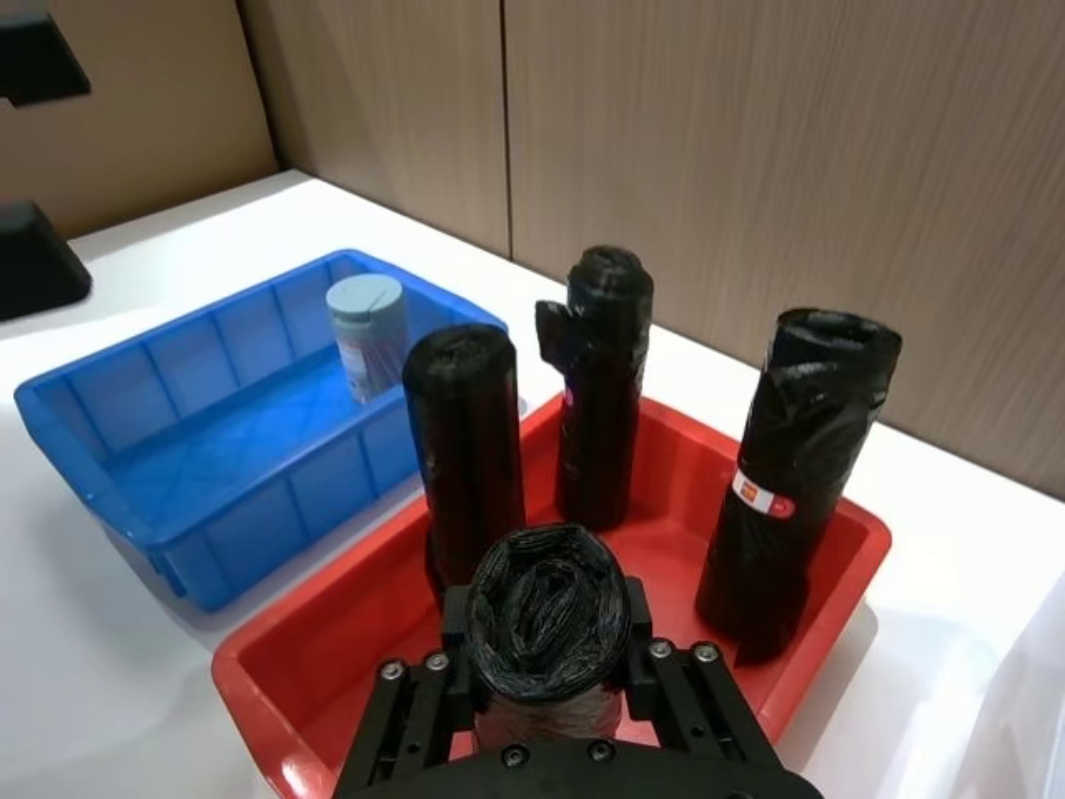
Q1. The black cylinder near x=460, y=382 or the bright blue slotted crate near x=212, y=436: which one is farther away from the camera?
A1. the bright blue slotted crate

Q2. how wide the black roll near x=829, y=362 is in meters?
A2. approx. 0.042 metres

Q3. Give the depth of the black roll near x=829, y=362 relative to the camera. Use meters.
A3. approx. 0.235 metres

